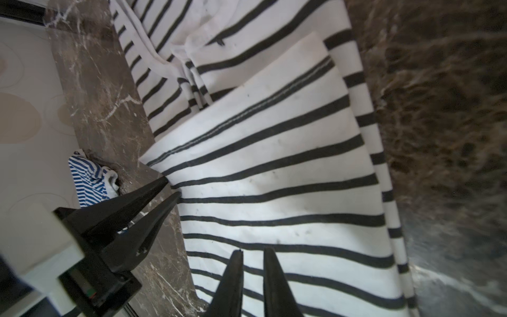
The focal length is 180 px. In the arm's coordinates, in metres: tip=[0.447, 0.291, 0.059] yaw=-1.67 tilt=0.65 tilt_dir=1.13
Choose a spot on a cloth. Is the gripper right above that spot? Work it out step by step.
Cloth: at (94, 178)
Where the gripper would land: (284, 224)
Offset right in the picture ~ -0.366 m
Offset up in the picture ~ -0.046 m (as if seen from straight overhead; perspective puts the point's pixel above the landing spot)
Picture right, in the arm's axes = (cos(yaw), sin(yaw)) = (cos(-1.67), sin(-1.67)) = (-0.099, -0.995)
Picture up, in the arm's axes = (-sin(yaw), cos(yaw)) = (0.995, -0.099)
Move = offset right * picture right + offset up * picture up = -0.366 * (-0.099, -0.995) + (-0.046) * (0.995, -0.099) = (-0.010, 0.369) m
Goal = tip + move = (0.447, 0.291) + (-0.010, 0.369) = (0.437, 0.660) m
Distance to move = sqrt((-0.010)**2 + 0.369**2) = 0.369 m
Lined up (within 0.02 m)? 0.369 >= 0.02, so no
